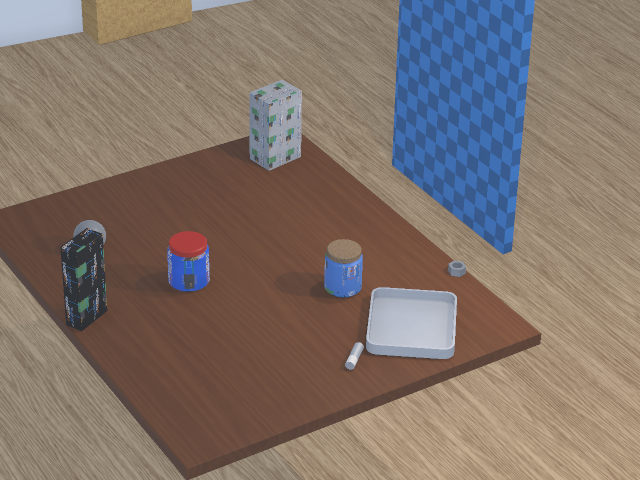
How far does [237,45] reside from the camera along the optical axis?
5.947 m

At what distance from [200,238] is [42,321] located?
3.873ft

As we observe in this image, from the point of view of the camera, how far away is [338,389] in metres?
3.356

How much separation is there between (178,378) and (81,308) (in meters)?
0.249

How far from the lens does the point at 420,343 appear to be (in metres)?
3.474

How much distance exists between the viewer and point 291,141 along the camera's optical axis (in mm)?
4008

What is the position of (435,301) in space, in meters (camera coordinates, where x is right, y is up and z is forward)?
(0.230, -0.123, 3.591)

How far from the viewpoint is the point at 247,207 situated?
3874 millimetres

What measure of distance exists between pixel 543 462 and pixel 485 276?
2.514 ft

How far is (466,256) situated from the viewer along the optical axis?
493.3cm

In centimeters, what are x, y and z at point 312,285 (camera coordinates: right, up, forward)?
(-1.5, -9.2, 363.5)

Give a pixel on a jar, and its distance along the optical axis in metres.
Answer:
(188, 261), 3.561 metres

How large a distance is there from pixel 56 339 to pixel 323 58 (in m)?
1.690

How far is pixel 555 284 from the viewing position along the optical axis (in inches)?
190.11

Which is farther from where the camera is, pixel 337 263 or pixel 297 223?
pixel 297 223

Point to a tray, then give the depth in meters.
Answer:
(412,323), 3.528 meters

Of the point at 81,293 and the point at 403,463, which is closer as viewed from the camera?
the point at 81,293

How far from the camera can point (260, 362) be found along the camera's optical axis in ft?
11.221

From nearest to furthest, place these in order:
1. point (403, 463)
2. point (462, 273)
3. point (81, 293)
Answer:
1. point (81, 293)
2. point (462, 273)
3. point (403, 463)
